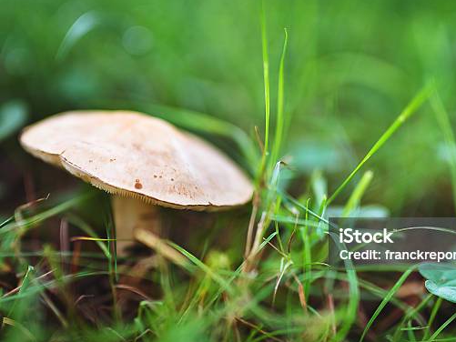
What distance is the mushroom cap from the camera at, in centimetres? 17.7cm
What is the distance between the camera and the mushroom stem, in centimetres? 20.3cm
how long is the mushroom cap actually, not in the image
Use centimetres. 6.8cm
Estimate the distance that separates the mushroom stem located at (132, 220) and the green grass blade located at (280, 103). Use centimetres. 6.2cm
